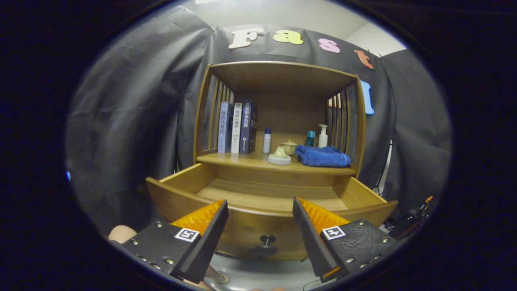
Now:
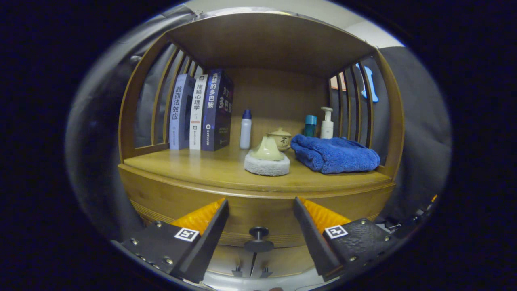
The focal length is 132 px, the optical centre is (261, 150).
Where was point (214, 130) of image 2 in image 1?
[248, 141]
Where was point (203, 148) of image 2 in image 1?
[240, 152]
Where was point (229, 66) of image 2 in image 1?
[253, 92]
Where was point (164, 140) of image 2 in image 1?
[214, 146]
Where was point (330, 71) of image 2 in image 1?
[327, 95]
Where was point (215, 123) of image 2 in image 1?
[248, 137]
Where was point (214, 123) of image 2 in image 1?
[248, 137]
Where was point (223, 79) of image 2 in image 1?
[252, 106]
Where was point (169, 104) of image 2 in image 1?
[217, 122]
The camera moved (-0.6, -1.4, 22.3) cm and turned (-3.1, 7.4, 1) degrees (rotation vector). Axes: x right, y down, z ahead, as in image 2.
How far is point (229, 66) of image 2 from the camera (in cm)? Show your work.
Same point in image 1: (253, 92)
Lens distortion: too large to triangulate
Depth ≈ 42.9 cm
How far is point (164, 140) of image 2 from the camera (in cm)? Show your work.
Same point in image 1: (214, 146)
Lens distortion: too large to triangulate
Depth ≈ 28.9 cm
